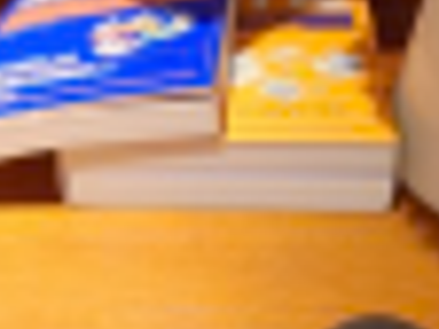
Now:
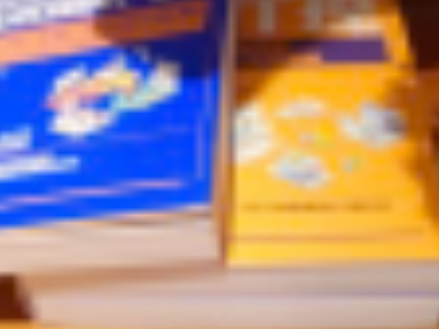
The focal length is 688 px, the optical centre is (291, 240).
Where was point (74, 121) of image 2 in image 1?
[111, 46]
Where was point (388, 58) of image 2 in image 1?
[353, 25]
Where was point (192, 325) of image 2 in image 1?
[192, 204]
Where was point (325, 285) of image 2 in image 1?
[297, 165]
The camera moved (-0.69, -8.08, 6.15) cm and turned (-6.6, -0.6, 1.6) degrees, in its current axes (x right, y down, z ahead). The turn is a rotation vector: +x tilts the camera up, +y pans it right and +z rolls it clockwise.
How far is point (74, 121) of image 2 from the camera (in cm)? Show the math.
Match in image 1: (111, 46)
Lens distortion: too large to triangulate
Depth by eye ≈ 23.7 cm
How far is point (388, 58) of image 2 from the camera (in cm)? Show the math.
Match in image 1: (353, 25)
Lens distortion: too large to triangulate
Depth by eye ≈ 28.6 cm
